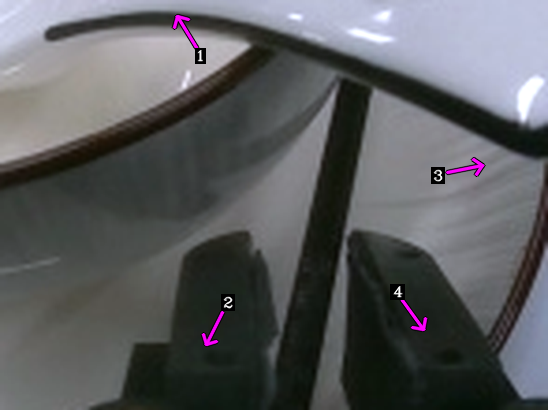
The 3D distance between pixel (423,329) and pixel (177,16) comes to 3.9 cm.
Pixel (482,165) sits 13.2 cm from the camera.
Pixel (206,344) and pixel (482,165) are 6.9 cm apart.
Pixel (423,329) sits 8.0 cm from the camera.
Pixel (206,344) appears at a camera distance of 7.9 cm.
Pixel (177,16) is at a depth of 8.0 cm.
